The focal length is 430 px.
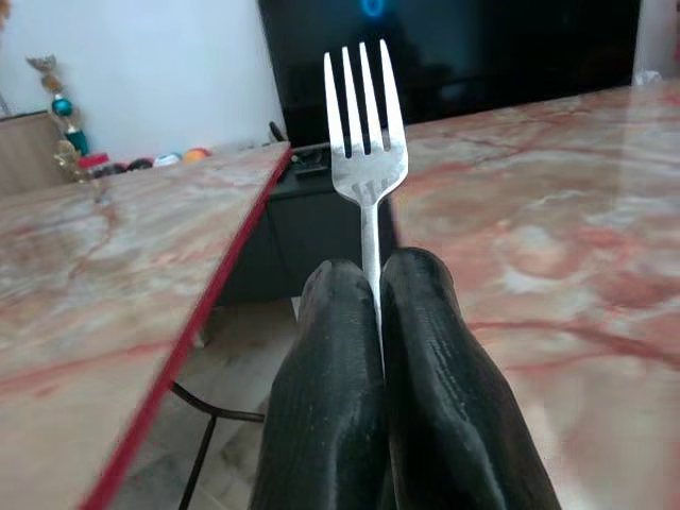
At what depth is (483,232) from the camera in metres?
0.401

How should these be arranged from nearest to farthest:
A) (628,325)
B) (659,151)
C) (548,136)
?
(628,325) < (659,151) < (548,136)

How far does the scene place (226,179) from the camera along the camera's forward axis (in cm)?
74.2

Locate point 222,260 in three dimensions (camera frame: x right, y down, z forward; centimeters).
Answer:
(-11.8, 0.5, 41.8)

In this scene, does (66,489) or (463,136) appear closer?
(66,489)

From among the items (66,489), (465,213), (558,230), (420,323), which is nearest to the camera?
(420,323)

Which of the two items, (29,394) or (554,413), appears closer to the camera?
(554,413)

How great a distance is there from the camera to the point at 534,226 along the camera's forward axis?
39.3 centimetres

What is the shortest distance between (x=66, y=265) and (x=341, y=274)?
1.641 feet

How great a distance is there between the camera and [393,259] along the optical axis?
0.096 m

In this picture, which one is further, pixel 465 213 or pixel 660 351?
pixel 465 213

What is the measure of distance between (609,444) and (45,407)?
0.306 metres

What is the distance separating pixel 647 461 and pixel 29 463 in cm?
29.2

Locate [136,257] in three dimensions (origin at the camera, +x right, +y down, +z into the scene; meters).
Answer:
(-0.225, 0.002, 0.465)

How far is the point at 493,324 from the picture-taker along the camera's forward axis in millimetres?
275

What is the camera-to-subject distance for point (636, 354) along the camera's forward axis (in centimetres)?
23.3

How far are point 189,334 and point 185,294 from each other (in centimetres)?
5.5

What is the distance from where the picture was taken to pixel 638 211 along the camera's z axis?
387 millimetres

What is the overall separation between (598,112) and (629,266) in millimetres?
598

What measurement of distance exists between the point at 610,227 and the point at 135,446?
389 mm

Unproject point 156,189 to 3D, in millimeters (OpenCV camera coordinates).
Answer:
(-335, -118, 766)

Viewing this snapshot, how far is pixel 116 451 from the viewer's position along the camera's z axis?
0.721ft

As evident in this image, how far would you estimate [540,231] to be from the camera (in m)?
0.384
